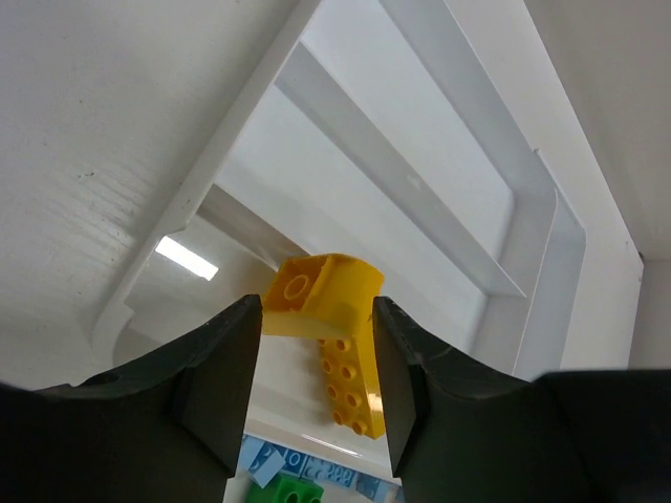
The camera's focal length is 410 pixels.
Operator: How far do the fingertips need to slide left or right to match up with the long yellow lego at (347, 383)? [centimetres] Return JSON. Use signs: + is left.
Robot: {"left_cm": -1.1}
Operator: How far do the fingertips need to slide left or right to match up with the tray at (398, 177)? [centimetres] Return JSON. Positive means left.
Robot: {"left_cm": -4.3}
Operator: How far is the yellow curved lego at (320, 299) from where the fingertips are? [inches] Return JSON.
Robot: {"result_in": 0.2}
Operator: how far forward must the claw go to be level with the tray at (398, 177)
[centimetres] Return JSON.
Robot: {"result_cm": 11.0}
